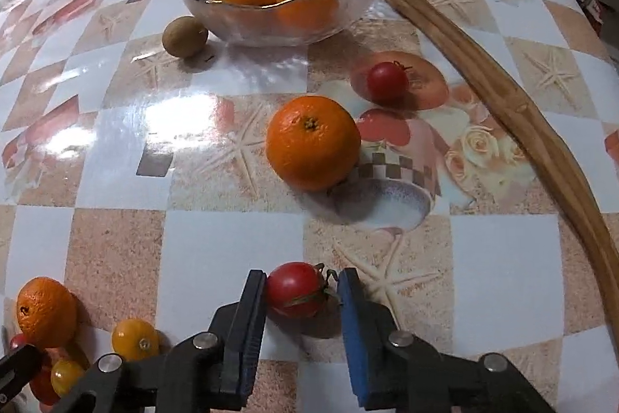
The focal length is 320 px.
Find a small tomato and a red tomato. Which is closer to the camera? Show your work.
Small tomato: at (387, 83), depth ~ 14.0 cm
Red tomato: at (296, 290), depth ~ 11.2 cm
Comparison: 11.2 < 14.0
Closer: red tomato
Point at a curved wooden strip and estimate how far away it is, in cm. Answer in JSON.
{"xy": [542, 136], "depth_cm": 12.8}
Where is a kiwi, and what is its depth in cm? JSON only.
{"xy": [184, 36], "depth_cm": 15.6}
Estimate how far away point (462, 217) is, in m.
0.13
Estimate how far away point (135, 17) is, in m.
0.20
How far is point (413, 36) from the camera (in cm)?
16.5
